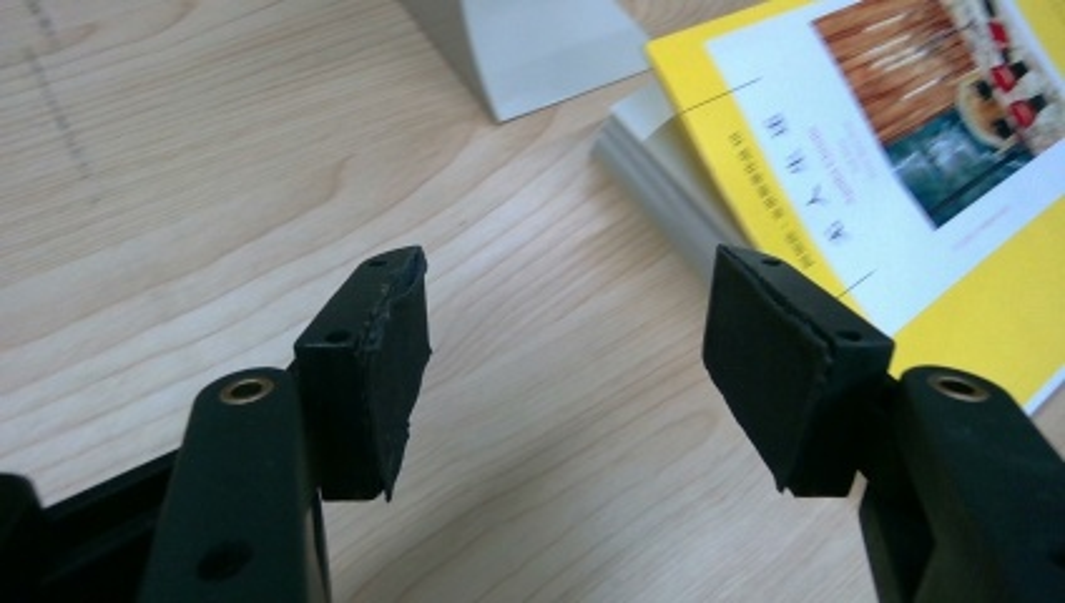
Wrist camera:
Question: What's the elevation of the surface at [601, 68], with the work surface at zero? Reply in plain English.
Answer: Relative to the work surface, the height of the surface at [601, 68] is 0.0 centimetres.

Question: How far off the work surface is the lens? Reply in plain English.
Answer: The camera is 14.5 centimetres above the work surface.

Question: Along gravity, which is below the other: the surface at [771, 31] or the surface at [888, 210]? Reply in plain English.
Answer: Of the surface at [771, 31] and the surface at [888, 210], the surface at [888, 210] is lower.

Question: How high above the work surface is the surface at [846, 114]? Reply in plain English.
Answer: Measured up from the work surface, the surface at [846, 114] is at 3.3 centimetres.

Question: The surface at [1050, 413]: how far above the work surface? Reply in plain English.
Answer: Measured up from the work surface, the surface at [1050, 413] is at 0.0 centimetres.

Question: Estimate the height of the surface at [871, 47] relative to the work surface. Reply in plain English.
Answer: The surface at [871, 47] is 3.7 centimetres above the work surface.

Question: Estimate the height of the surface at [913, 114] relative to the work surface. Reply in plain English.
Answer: Relative to the work surface, the height of the surface at [913, 114] is 2.7 centimetres.

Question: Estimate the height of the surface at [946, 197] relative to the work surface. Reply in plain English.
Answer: Relative to the work surface, the height of the surface at [946, 197] is 2.0 centimetres.

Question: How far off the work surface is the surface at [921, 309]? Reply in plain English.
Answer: Relative to the work surface, the height of the surface at [921, 309] is 1.8 centimetres.

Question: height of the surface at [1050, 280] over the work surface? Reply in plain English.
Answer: The surface at [1050, 280] is 1.6 centimetres above the work surface.

